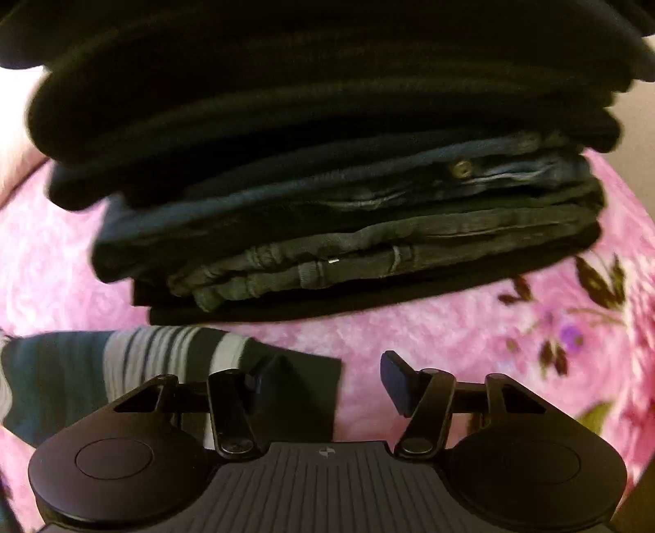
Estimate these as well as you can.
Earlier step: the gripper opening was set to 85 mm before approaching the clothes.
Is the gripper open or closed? It is open.
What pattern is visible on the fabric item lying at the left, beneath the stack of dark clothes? Dark and pale stripes
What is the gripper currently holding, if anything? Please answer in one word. Nothing
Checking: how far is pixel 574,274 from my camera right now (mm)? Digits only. 205
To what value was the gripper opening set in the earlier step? The gripper opening was set to 85 mm.
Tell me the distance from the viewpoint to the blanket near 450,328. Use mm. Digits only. 203
